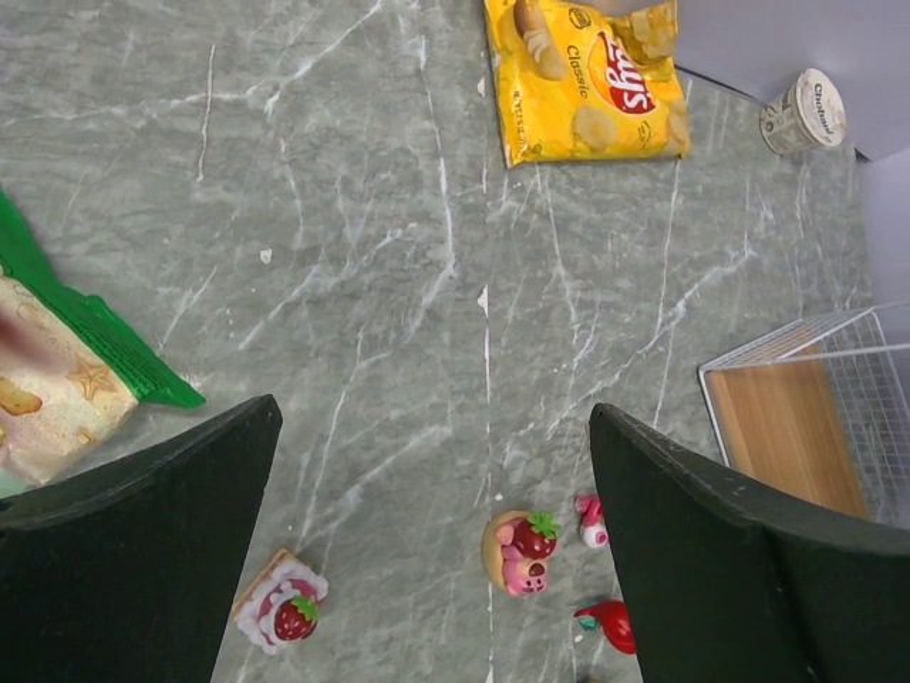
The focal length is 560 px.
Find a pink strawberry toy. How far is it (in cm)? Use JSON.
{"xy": [592, 530], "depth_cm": 46.0}
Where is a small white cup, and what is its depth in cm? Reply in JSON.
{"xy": [806, 117], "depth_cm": 63.4}
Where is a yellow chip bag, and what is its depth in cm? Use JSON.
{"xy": [589, 88], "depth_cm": 52.0}
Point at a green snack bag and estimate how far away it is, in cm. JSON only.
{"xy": [77, 370], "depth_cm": 26.2}
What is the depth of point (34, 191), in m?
0.339
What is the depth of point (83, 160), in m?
0.352
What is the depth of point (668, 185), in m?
0.591
